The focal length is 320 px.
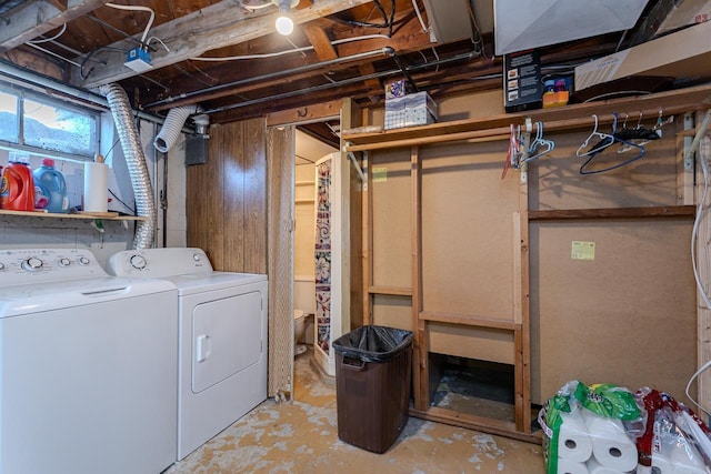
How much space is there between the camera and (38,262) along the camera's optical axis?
176cm

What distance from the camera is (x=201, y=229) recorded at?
2783 mm

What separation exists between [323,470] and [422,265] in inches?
52.4

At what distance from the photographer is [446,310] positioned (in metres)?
2.20

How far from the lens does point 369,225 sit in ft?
7.85

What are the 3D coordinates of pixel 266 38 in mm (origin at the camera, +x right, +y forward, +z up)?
(-535, 1940, 1189)

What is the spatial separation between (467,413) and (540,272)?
107 cm

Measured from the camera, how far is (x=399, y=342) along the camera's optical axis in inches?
86.4

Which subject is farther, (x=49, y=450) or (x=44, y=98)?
(x=44, y=98)

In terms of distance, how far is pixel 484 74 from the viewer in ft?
6.63

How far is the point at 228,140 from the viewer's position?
269cm

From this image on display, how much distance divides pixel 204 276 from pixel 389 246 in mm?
1355

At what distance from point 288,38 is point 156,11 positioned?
696mm

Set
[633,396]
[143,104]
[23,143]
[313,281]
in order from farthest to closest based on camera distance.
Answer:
1. [313,281]
2. [143,104]
3. [23,143]
4. [633,396]

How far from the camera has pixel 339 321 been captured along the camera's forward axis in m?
2.69

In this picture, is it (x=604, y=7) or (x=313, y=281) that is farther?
(x=313, y=281)

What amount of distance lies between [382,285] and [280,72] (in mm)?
1592

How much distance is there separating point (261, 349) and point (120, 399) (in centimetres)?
100

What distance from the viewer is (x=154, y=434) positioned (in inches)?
66.6

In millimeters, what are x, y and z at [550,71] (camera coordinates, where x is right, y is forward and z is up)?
(1118, 1862, 950)

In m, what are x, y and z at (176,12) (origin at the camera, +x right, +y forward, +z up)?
(-0.97, 1.75, 1.21)

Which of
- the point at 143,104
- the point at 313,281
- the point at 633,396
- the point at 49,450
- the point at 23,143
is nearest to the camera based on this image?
the point at 49,450
